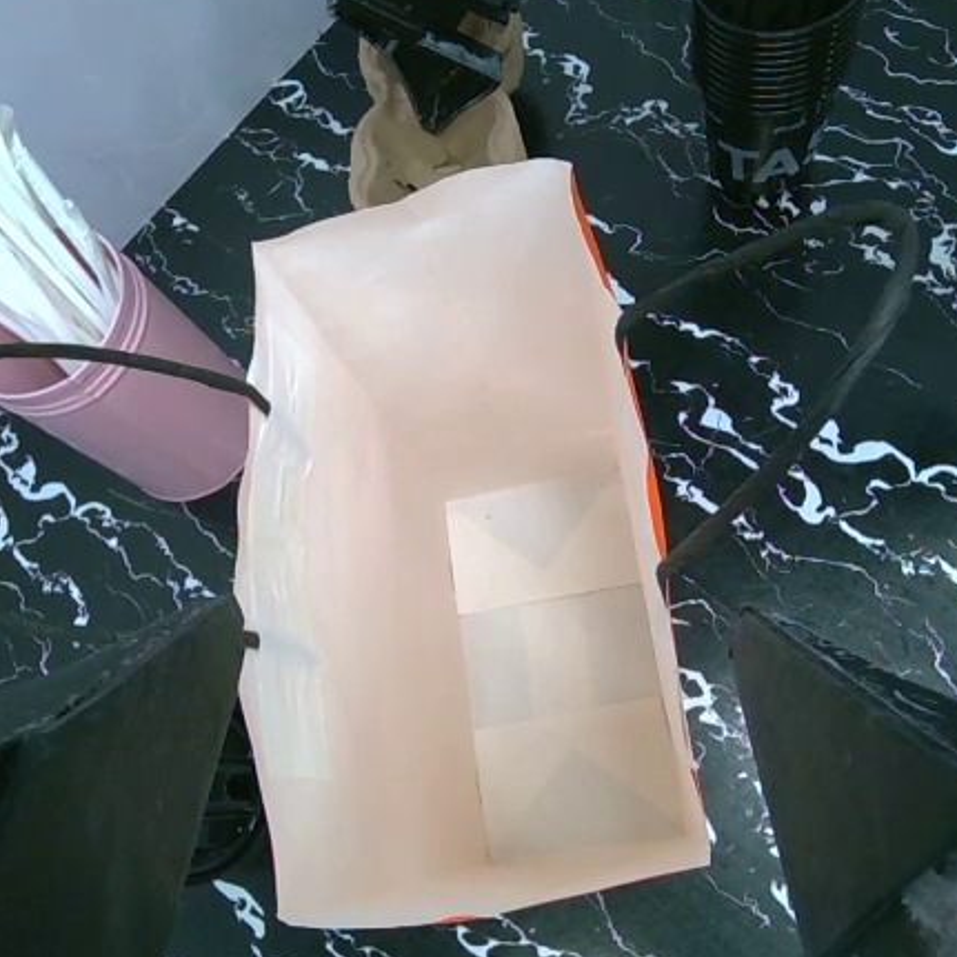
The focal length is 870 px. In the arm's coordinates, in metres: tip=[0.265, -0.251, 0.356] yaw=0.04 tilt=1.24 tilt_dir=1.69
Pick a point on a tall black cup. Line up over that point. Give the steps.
Tall black cup: pixel (787, 78)
Going straight down, the gripper lands at: (621, 769)
Offset right in the image ≈ 0.108 m
Offset up in the image ≈ 0.338 m
Image right, in the arm's axes = (cos(yaw), sin(yaw)) = (cos(0.04), sin(0.04)) = (0.999, 0.040)
Image up, in the arm's axes = (-sin(yaw), cos(yaw)) = (-0.040, 0.999)
Move = offset right × image right + offset up × image up = 0.108 × (0.999, 0.040) + 0.338 × (-0.040, 0.999) = (0.094, 0.342) m
Target = tip + move = (0.265, -0.251) + (0.094, 0.342) = (0.359, 0.091) m
Distance to move = √(0.094² + 0.342²) = 0.355 m
Lined up before moving (within 0.02 m)? 0.355 ≥ 0.02, so no
